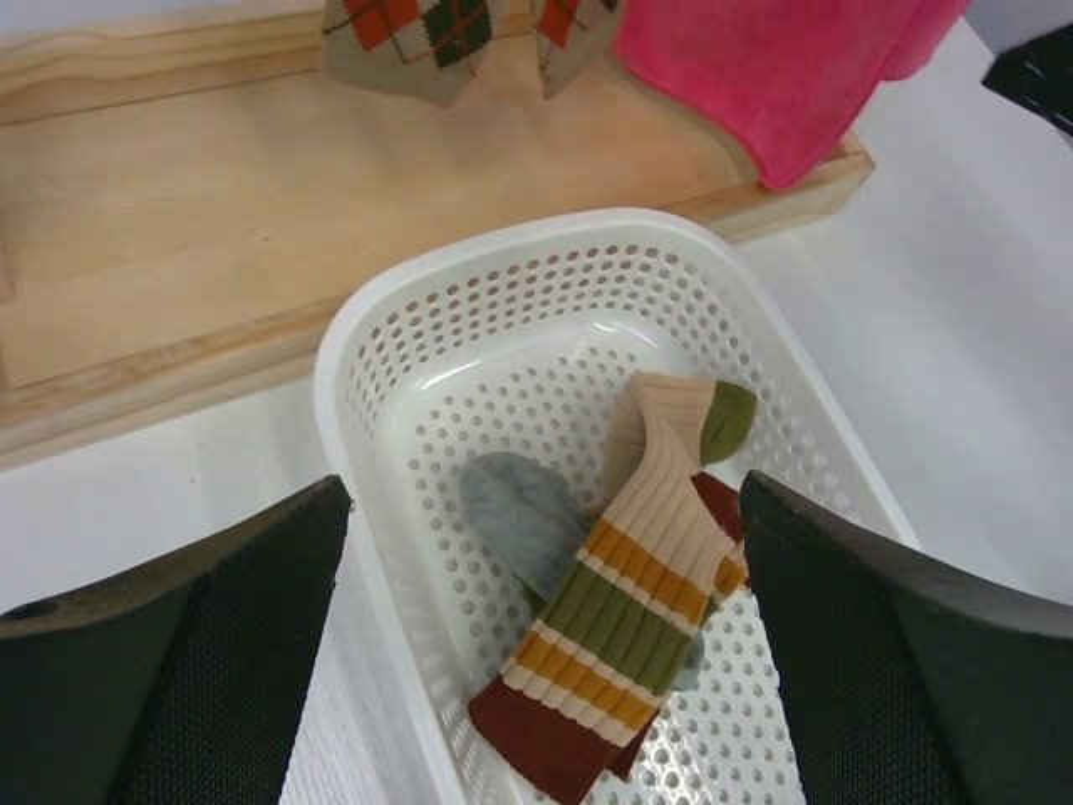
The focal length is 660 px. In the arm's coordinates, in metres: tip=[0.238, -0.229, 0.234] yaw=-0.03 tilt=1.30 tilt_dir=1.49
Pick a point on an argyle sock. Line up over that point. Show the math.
Argyle sock: at (423, 49)
Going straight down, the gripper lands at: (471, 606)
Offset right in the image ≈ -0.041 m
Offset up in the image ≈ 0.237 m
Image right, in the arm's axes = (cos(yaw), sin(yaw)) = (cos(-0.03), sin(-0.03)) = (1.000, -0.030)
Image up, in the arm's axes = (-sin(yaw), cos(yaw)) = (0.030, 1.000)
Move = offset right × image right + offset up × image up = -0.041 × (1.000, -0.030) + 0.237 × (0.030, 1.000) = (-0.034, 0.238) m
New position = tip + move = (0.238, -0.229) + (-0.034, 0.238) = (0.204, 0.009) m
Length of the move = √((-0.034)² + 0.238²) = 0.240 m
Lined up before moving (within 0.02 m)? 0.240 ≥ 0.02, so no
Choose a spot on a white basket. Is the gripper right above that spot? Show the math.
White basket: at (500, 342)
Going straight down, the gripper lands at: (471, 606)
Offset right in the image ≈ 0.011 m
Offset up in the image ≈ 0.152 m
Image right, in the arm's axes = (cos(yaw), sin(yaw)) = (cos(-0.03), sin(-0.03)) = (1.000, -0.030)
Image up, in the arm's axes = (-sin(yaw), cos(yaw)) = (0.030, 1.000)
Move = offset right × image right + offset up × image up = 0.011 × (1.000, -0.030) + 0.152 × (0.030, 1.000) = (0.016, 0.152) m
New position = tip + move = (0.238, -0.229) + (0.016, 0.152) = (0.254, -0.077) m
Length of the move = √(0.016² + 0.152²) = 0.153 m
Lined up (within 0.02 m)? 0.153 ≥ 0.02, so no
